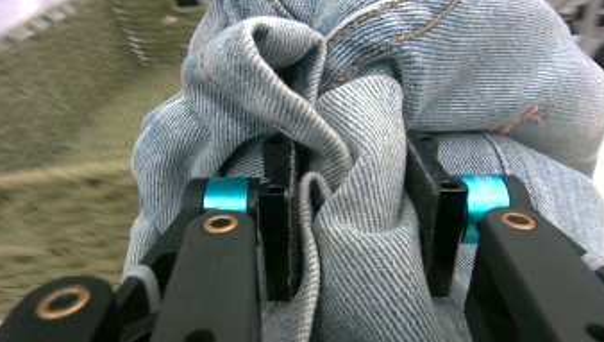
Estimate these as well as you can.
Does the surface at (399,337) appear deeper in the image than the surface at (97,203)? Answer yes or no.
Answer:
no
How far back from the lens is the surface at (478,115)?
Answer:
approximately 11.7 centimeters
Need the closer of the surface at (295,43) and the surface at (36,197) to the camera.
Answer:
the surface at (295,43)
Compute the depth of the surface at (111,133) in camera coordinates.
Answer:
approximately 43.5 centimeters
Give me the depth of the surface at (544,81).
Answer:
approximately 11.5 centimeters
